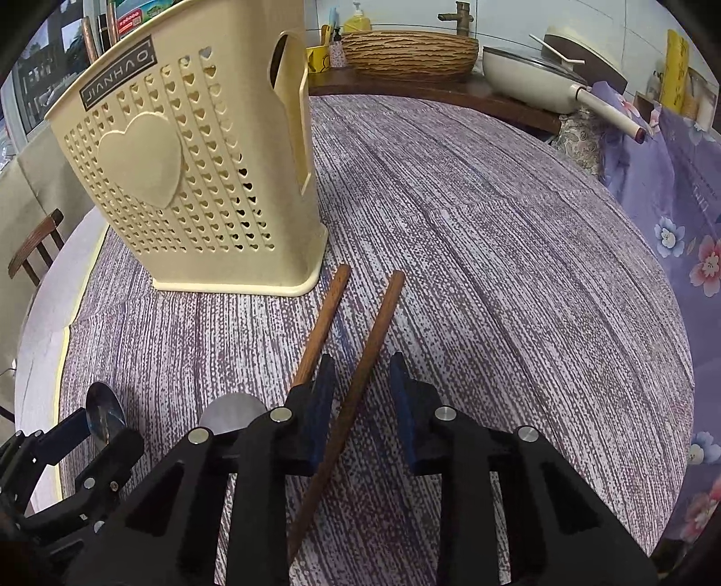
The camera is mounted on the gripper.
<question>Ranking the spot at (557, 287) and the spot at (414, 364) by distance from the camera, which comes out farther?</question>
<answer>The spot at (557, 287).</answer>
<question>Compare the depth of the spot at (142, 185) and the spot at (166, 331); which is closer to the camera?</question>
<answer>The spot at (142, 185).</answer>
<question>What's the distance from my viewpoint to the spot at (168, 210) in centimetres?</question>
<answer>11 centimeters.</answer>
